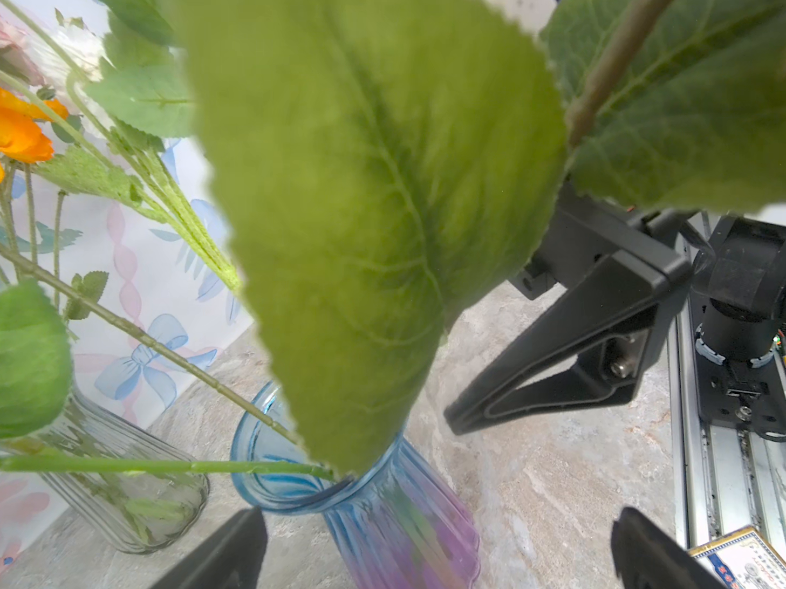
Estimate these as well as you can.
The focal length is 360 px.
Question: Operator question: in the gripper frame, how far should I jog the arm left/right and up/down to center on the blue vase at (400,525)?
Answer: To line the gripper up with the blue vase at (400,525) in its own frame, it should move 2.3 centimeters to the left and 12.0 centimeters down.

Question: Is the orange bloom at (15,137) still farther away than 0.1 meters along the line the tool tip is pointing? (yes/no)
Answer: yes

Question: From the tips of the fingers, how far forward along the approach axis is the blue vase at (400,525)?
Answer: The forward distance from the fingertips along the tool axis to the blue vase at (400,525) is 8.3 centimeters.

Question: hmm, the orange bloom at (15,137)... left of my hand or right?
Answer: To reach the orange bloom at (15,137), the hand has to go left.

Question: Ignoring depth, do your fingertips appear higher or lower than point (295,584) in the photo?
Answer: In the photo, the fingertips appear higher than point (295,584).

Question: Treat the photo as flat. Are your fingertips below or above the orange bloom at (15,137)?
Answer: In the photo, the fingertips are below the orange bloom at (15,137).

